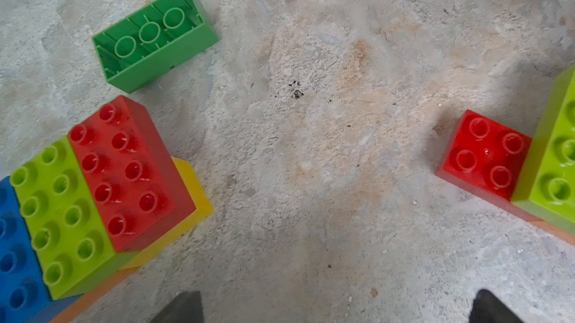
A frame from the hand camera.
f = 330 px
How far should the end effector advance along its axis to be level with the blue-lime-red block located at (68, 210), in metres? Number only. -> 0.048
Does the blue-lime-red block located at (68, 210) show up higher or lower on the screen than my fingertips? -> higher
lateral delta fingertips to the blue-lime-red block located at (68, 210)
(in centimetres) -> left: 11.7
